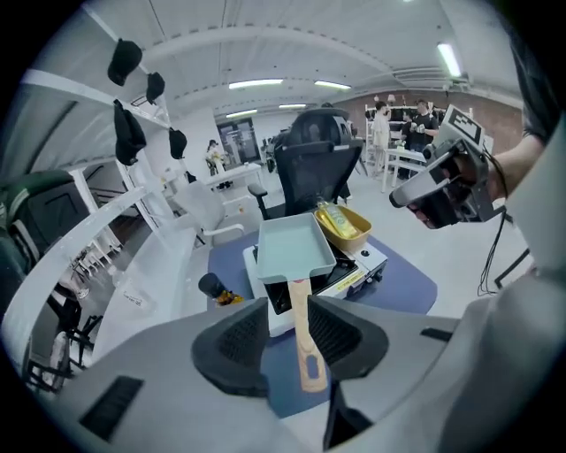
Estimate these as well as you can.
The range from the camera to point 203,288 is 17 cm.
Of the pair point 232,288 and point 226,205, the one farther out is point 226,205.
In the real scene, point 260,122 and point 203,288 are separated by 562 cm, point to point.
